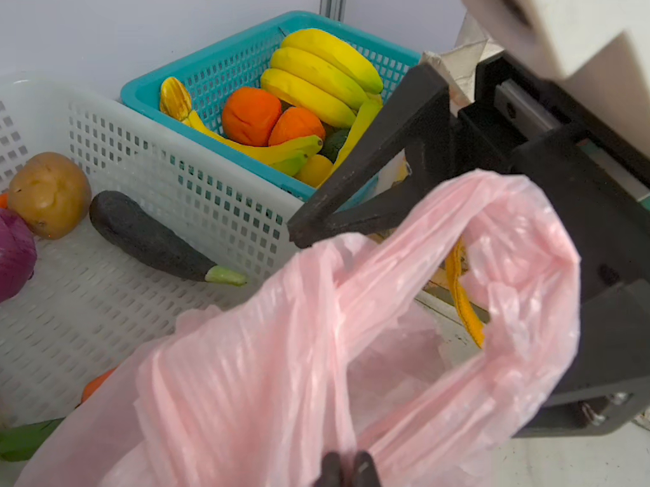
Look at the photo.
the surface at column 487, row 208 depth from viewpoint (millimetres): 98
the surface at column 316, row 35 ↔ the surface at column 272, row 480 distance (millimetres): 545
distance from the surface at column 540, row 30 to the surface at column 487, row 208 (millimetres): 38
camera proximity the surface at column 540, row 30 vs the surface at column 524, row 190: surface at column 540, row 30
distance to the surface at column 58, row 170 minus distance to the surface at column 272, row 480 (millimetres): 314
